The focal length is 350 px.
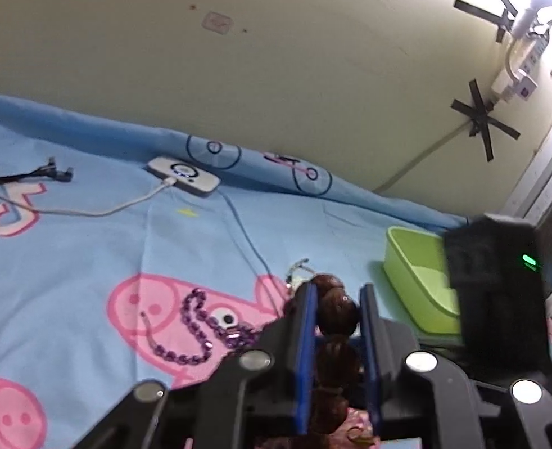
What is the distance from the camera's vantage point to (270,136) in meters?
0.51

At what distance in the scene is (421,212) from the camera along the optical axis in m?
0.61

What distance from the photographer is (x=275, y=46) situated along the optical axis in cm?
42.9

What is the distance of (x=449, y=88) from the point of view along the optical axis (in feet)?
1.69

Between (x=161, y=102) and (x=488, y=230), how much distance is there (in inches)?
16.84

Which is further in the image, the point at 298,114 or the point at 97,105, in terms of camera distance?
the point at 298,114

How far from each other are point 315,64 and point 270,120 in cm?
10.4

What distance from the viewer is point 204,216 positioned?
0.41m

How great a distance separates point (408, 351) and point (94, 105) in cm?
48.2

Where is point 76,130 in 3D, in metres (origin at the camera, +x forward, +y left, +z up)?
(0.406, 0.278, 0.123)

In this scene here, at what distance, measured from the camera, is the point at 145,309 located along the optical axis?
273mm

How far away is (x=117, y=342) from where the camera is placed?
236 mm

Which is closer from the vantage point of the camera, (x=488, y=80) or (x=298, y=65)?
(x=298, y=65)

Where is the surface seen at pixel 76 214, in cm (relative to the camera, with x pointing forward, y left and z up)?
(32.3, 21.2, 0.9)

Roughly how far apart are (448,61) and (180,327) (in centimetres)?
55.2

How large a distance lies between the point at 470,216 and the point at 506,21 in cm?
45.4

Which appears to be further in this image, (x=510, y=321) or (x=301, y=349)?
(x=510, y=321)

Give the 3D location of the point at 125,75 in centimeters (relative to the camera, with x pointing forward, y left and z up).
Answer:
(40.4, 20.9, 19.4)

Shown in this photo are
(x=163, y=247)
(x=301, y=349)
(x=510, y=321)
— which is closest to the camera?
(x=301, y=349)

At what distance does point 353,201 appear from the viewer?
1.824 ft

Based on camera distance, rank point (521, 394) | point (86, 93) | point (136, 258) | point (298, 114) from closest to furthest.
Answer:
1. point (521, 394)
2. point (136, 258)
3. point (86, 93)
4. point (298, 114)

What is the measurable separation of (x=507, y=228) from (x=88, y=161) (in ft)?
1.47

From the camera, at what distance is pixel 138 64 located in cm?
40.0
